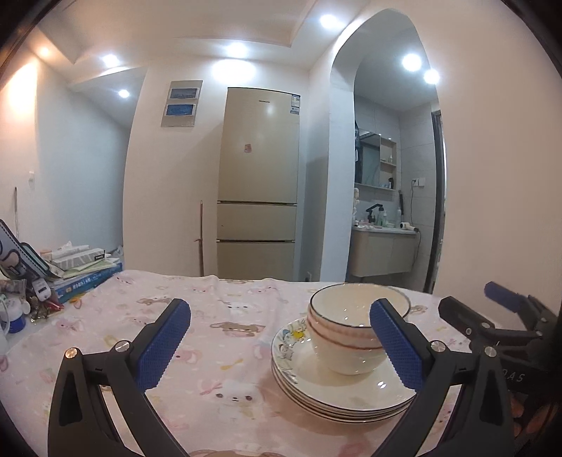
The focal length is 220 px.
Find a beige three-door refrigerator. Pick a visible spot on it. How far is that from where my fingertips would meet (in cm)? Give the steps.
Where the fingertips would meet: pixel (280, 293), depth ≈ 13.1 cm
Beige three-door refrigerator: pixel (256, 211), depth ≈ 136.9 cm
Ahead = object depth - fingertip depth = 136.9 - 13.1 = 123.8 cm
Right of the fingertips ≈ -15.4 cm
Down from the fingertips ≈ -19.8 cm
Straight-line distance = sqrt(ahead^2 + right^2 + down^2) = sqrt(123.8^2 + (-15.4)^2 + (-19.8)^2) = 126.3 cm
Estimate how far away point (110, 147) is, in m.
2.504
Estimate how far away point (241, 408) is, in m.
0.172
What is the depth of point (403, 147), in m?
2.155
